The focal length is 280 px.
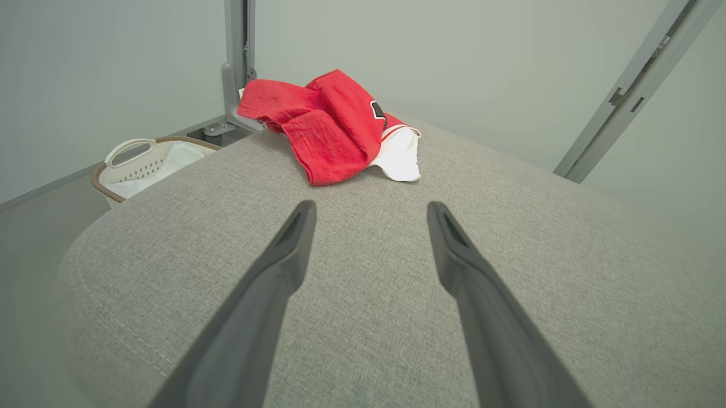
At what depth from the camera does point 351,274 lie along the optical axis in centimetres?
21.4

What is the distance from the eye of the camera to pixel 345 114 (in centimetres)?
32.2

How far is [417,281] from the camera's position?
0.220 meters

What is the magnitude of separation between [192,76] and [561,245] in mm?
913

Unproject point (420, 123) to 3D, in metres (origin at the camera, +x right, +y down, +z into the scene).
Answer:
(0.104, -0.133, 0.503)

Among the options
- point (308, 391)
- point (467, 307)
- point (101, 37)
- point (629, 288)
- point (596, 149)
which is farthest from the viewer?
point (596, 149)

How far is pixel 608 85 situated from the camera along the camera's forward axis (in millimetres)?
589

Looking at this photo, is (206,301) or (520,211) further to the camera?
(520,211)

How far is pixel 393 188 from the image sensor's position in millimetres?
302

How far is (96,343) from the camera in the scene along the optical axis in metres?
0.161

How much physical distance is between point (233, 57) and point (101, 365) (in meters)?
0.911

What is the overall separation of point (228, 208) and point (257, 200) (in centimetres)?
2.5

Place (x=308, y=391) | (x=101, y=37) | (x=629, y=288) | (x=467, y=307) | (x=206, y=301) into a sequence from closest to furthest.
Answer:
(x=467, y=307) < (x=308, y=391) < (x=206, y=301) < (x=629, y=288) < (x=101, y=37)

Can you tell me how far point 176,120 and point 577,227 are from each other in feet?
3.056

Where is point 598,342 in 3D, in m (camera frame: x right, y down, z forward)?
(0.184, 0.115, 0.206)

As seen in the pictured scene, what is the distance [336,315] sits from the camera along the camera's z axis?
191 mm

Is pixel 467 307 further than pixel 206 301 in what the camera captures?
No

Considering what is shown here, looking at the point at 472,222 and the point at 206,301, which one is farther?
the point at 472,222

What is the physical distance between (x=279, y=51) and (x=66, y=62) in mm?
508

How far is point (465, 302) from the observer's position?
0.233 ft

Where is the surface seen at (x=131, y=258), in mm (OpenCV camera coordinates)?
(-172, 47, 198)

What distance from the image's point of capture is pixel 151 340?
6.37 inches

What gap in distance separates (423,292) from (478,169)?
229mm
